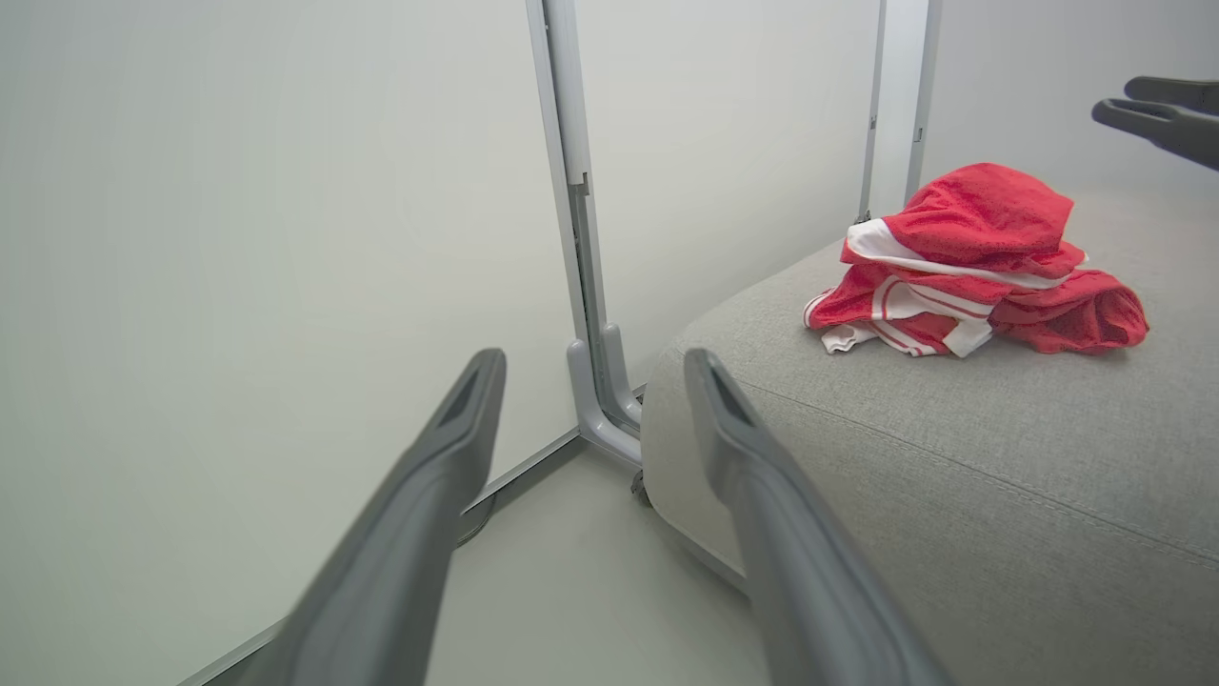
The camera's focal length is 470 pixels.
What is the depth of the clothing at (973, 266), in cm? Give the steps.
Actual size ≈ 15.2 cm
Opposite edges: (971, 165), (976, 348)
Apparent size = √((976 - 971)² + (348 - 165)²) = 183 px
Depth = focal length × actual size / apparent size = 470 × 15.2 / 183 = 39.0 cm
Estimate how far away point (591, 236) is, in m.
0.754
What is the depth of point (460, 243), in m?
0.603
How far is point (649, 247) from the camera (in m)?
0.852
